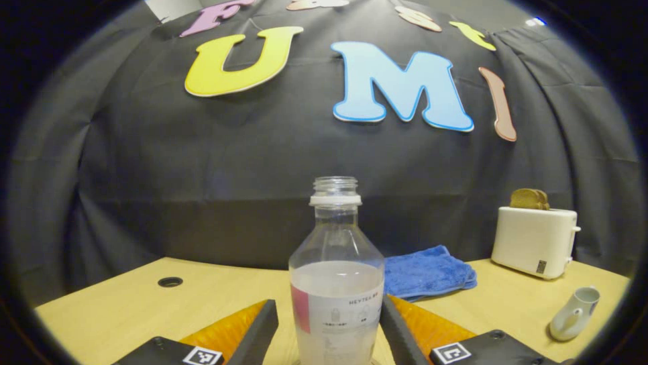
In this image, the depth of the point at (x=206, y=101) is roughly 48.4 centimetres.
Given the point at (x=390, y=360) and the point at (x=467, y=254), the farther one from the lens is the point at (x=467, y=254).
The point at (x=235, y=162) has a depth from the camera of 46.1 centimetres.
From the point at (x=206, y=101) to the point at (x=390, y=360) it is 67.8 centimetres.
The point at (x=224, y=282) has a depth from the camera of 31.1 centimetres.
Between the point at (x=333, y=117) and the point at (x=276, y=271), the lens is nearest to the point at (x=276, y=271).
